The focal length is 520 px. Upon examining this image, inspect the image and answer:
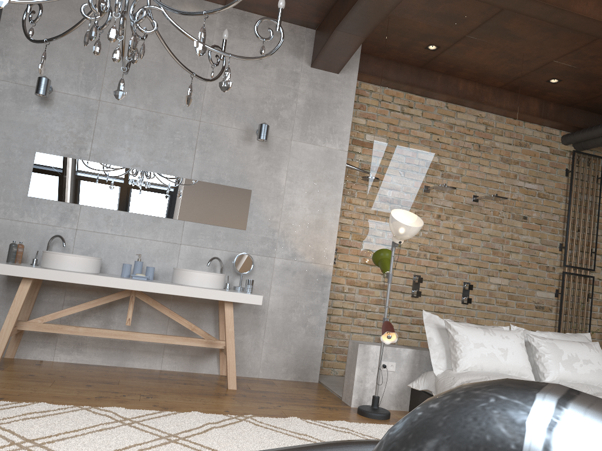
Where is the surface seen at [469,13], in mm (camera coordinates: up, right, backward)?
(1808, 1433, -4436)

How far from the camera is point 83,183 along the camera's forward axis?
4.43m

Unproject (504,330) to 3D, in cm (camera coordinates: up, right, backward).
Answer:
(-85, 164, -421)

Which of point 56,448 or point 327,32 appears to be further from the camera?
point 327,32

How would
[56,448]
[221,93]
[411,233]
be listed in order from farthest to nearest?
[221,93] > [411,233] > [56,448]

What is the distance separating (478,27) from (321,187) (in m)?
2.00

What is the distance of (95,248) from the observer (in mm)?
4427

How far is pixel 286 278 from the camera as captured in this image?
486 centimetres

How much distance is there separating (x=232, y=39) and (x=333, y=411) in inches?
133

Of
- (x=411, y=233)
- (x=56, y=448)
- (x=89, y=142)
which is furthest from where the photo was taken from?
(x=89, y=142)

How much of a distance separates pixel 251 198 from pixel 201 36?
278 centimetres

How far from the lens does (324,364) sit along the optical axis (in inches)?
211

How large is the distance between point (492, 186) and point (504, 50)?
131cm

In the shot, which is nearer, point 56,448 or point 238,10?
point 56,448

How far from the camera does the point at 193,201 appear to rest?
4670mm

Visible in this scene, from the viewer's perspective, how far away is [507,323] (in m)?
4.75

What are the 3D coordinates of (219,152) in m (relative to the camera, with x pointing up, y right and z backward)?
(0.67, -0.74, -4.77)

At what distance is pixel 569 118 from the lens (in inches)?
200

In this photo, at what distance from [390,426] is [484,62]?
3.35 m

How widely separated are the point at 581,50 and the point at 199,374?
4547 millimetres

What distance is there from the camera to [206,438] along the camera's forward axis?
2.85m

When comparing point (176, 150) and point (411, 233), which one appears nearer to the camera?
point (411, 233)

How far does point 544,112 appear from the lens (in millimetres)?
5007
